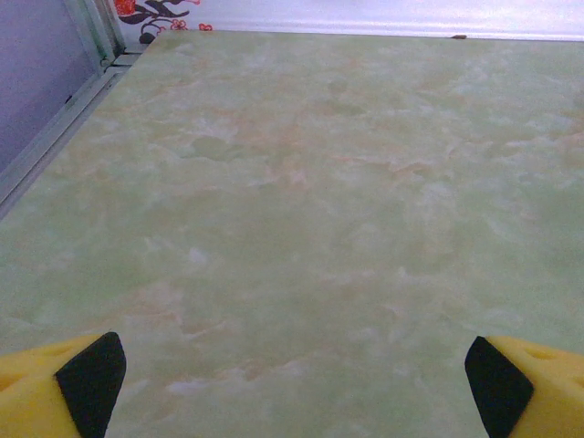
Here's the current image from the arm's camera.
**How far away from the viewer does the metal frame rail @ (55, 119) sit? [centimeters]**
roughly 32.9 cm

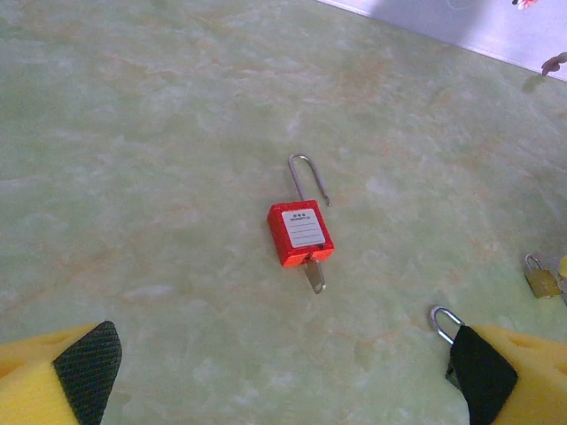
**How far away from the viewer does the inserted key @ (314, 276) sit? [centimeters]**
roughly 26.2 cm

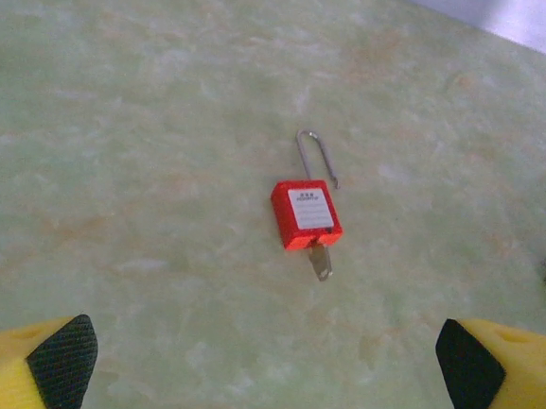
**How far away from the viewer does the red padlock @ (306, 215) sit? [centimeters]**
roughly 25.5 cm

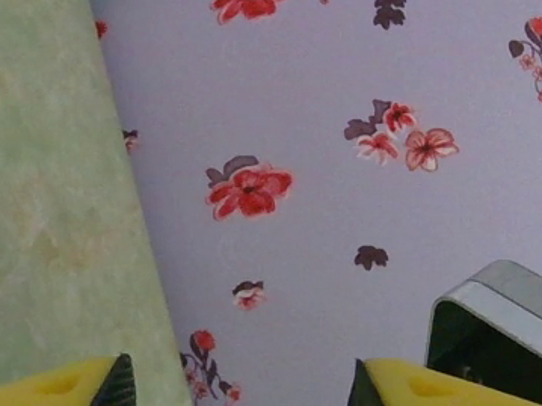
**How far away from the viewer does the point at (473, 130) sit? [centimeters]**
roughly 78.1 cm

